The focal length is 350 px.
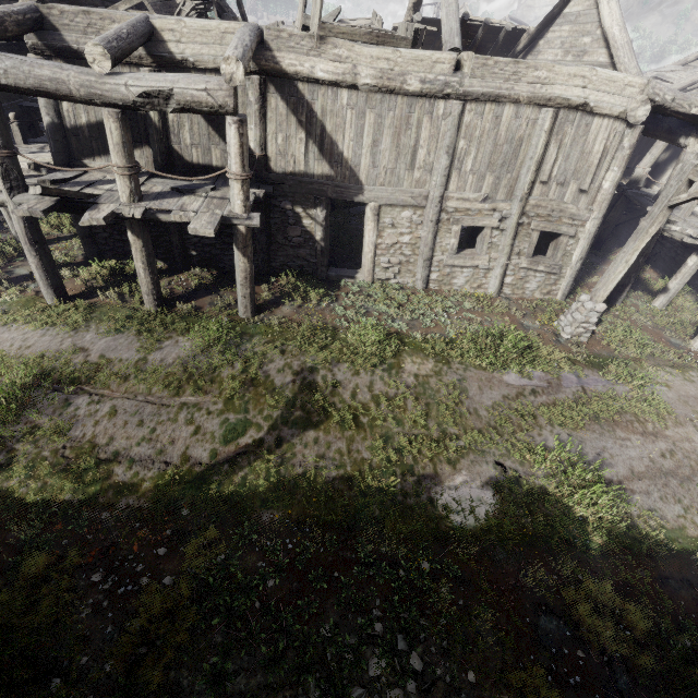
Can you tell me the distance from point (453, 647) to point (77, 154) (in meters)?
12.8

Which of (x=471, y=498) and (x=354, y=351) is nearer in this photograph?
(x=471, y=498)

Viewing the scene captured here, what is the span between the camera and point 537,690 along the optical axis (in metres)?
4.54

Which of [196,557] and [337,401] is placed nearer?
[196,557]

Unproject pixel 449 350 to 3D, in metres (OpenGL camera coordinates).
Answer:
(2.60, -0.04, -9.00)

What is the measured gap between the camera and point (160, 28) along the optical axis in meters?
7.45

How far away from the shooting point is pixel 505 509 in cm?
611

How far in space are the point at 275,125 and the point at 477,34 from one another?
10.6 m

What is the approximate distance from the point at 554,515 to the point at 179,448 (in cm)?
673

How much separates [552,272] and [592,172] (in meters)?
2.92

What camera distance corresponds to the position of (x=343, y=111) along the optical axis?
27.9ft

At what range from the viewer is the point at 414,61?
313 inches

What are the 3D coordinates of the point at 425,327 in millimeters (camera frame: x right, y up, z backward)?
(2186, 605, -9922)

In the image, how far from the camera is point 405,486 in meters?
6.22

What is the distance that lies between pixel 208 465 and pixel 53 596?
2424 mm

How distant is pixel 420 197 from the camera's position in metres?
9.67

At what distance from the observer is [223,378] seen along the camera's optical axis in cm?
750

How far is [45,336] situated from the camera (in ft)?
25.5

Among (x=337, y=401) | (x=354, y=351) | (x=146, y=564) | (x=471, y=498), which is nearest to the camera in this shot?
(x=146, y=564)

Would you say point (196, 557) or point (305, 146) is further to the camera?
point (305, 146)

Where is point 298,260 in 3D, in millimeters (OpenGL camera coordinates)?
(-1553, 2722, -10688)

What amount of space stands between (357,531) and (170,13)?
1292 centimetres

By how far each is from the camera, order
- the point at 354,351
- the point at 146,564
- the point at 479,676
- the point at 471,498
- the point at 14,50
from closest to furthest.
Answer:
the point at 479,676 < the point at 146,564 < the point at 471,498 < the point at 354,351 < the point at 14,50
